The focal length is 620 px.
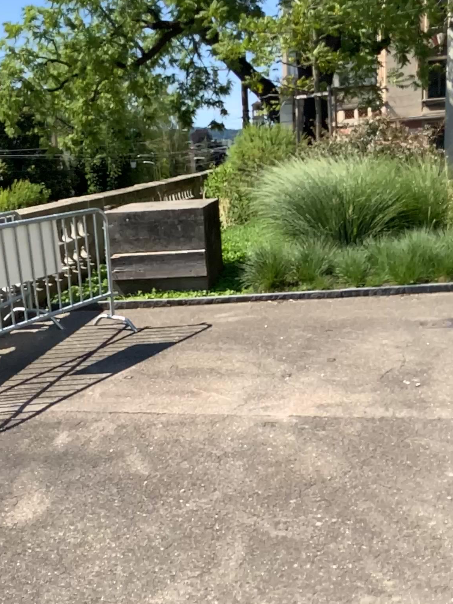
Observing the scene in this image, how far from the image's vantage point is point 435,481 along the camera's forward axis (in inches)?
105

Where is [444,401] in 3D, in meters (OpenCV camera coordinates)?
(1.22, 0.56, 3.47)

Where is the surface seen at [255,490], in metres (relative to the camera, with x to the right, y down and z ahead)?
(0.13, 0.84, 2.75)

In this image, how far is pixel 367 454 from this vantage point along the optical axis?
2.97m

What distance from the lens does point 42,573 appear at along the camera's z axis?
7.56 feet

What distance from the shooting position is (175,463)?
3072 millimetres

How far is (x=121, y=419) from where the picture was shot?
365 centimetres

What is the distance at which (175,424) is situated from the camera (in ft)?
11.5

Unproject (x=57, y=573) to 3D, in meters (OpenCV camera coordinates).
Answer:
(-0.64, 1.02, 2.30)

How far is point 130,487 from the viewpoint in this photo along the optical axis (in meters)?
2.88

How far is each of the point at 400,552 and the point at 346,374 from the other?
70.7 inches

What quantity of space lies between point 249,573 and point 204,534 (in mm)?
309

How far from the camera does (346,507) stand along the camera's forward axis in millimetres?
2535

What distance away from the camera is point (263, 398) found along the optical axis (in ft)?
12.3
